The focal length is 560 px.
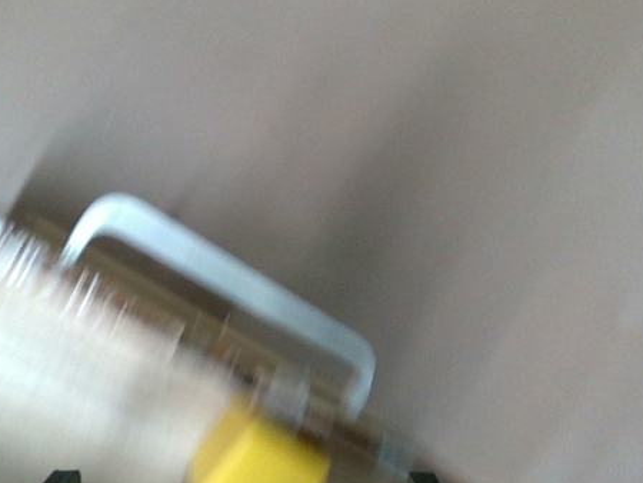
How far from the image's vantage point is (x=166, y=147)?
38.8 centimetres

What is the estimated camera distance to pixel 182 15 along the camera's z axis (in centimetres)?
38.5

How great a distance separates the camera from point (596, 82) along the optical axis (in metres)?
0.481

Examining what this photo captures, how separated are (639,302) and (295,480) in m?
0.393

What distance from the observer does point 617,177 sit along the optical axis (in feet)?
1.624

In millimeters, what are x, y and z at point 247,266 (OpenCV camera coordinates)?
(-55, 19, 410)

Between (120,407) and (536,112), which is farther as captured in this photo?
(536,112)

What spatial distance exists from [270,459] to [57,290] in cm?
12.7

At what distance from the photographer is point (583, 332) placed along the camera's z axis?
498 mm

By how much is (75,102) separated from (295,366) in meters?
0.248

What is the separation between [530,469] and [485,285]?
0.177 metres

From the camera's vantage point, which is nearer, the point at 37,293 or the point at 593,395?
the point at 37,293

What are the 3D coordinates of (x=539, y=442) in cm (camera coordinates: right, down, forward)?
(19.3, 17.9, 49.5)

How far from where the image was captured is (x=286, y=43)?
407 mm

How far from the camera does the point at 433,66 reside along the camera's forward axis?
441mm

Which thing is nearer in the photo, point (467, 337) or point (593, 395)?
point (467, 337)

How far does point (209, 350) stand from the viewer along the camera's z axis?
24.8 centimetres

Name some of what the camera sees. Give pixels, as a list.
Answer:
- handle (235, 293)
